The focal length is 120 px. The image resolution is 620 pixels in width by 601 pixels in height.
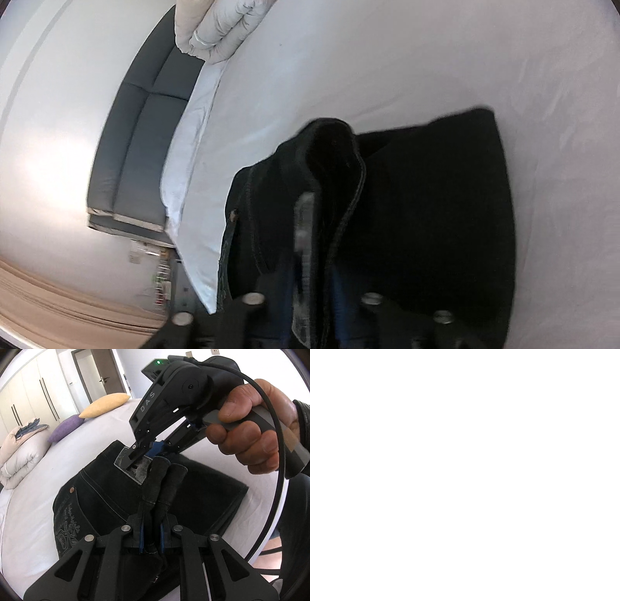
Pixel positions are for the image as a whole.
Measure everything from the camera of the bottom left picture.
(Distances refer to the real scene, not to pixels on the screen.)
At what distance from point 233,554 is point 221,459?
0.242 metres

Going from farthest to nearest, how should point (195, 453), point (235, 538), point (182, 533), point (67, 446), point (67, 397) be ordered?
1. point (67, 397)
2. point (67, 446)
3. point (195, 453)
4. point (235, 538)
5. point (182, 533)

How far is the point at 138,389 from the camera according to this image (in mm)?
2083

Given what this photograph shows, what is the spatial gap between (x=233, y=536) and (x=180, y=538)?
0.482ft

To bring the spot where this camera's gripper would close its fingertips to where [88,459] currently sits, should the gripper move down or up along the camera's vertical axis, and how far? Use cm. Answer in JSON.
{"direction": "up", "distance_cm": 9.6}

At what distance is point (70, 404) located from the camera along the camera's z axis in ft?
6.612

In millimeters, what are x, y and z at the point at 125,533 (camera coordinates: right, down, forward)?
(-18, 38, 71)

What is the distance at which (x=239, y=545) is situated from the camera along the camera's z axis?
0.423 ft

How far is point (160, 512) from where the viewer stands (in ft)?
0.309

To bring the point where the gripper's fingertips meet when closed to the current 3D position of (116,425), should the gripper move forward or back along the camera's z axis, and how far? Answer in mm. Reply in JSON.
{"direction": "forward", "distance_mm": 425}

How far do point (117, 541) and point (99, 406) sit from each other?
1105 mm

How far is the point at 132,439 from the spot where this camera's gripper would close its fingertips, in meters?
0.309

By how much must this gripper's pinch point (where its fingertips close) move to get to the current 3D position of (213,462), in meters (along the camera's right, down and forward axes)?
(0.138, -0.065, 0.114)

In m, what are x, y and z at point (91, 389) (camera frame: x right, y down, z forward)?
(-1.521, -2.155, 2.114)

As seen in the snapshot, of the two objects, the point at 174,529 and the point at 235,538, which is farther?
the point at 235,538

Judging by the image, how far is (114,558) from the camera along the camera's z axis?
0.049m

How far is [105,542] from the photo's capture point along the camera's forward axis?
0.213 ft

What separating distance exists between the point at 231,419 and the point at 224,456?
0.627 feet

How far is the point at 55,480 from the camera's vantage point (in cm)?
38.8

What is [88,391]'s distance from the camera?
212.4cm

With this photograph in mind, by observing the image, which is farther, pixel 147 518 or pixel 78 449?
pixel 78 449

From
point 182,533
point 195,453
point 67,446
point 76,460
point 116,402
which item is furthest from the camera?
point 116,402

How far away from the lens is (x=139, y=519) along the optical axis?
0.291ft

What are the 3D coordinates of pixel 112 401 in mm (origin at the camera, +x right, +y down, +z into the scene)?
(-353, -654, 864)

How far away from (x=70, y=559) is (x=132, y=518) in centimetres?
5.8

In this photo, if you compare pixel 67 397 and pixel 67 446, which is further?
pixel 67 397

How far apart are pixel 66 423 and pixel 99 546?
1.289 metres
